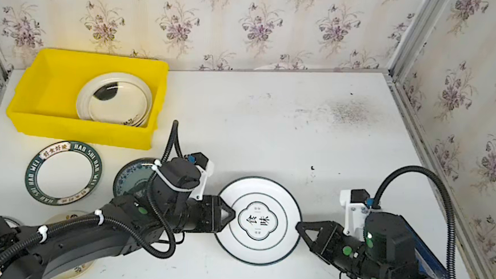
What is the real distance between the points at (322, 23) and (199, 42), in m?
0.354
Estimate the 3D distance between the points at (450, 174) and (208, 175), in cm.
68.3
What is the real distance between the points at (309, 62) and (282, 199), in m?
0.569
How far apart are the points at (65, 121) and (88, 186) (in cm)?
18.3
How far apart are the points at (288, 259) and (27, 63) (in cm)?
91.3
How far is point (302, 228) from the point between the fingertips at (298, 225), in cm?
1.4
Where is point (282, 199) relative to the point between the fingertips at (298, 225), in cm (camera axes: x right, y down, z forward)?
-2.4, -4.3, 3.5
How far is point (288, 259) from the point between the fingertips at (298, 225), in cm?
7.1
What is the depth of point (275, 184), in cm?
86.7
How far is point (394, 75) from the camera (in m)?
1.285
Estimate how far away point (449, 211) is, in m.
0.593
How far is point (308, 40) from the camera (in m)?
1.226
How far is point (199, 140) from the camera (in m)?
1.096
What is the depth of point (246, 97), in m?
1.193
